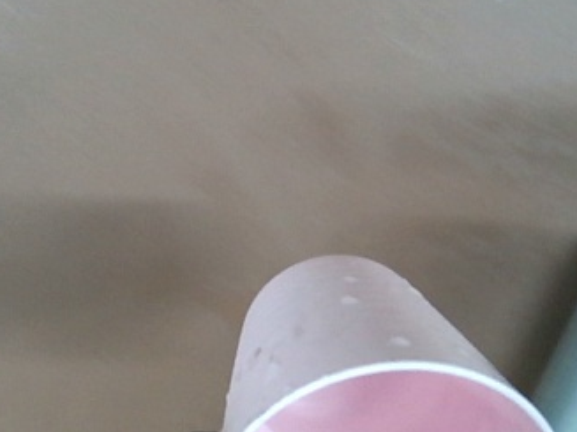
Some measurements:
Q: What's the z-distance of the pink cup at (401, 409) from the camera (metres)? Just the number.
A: 0.214
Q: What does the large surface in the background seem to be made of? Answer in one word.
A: Wood
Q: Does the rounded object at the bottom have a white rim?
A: Yes, it does.
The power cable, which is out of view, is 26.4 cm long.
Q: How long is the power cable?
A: The power cable is 26.4 cm long.
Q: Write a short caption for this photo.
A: Pale pink cup over a brown surface
